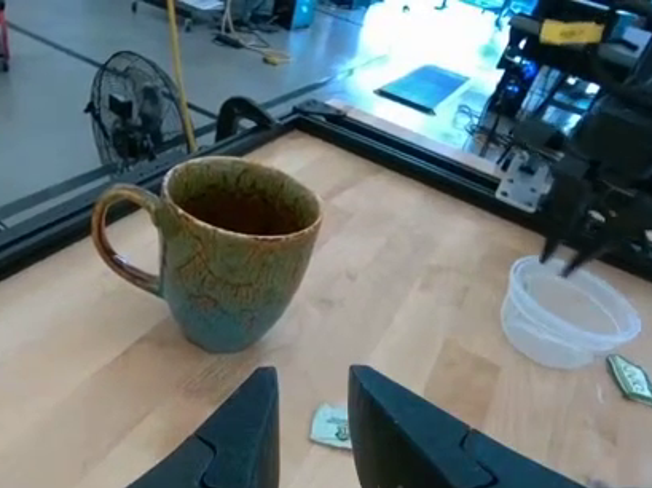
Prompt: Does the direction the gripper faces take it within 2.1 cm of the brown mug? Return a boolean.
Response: False

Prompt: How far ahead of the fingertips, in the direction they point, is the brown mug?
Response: 19.2 cm.

